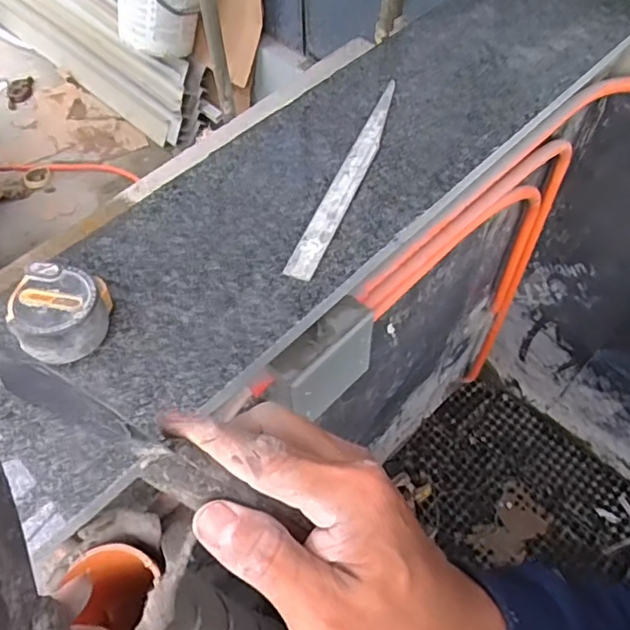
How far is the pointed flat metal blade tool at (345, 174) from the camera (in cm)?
56.2
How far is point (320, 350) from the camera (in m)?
0.585
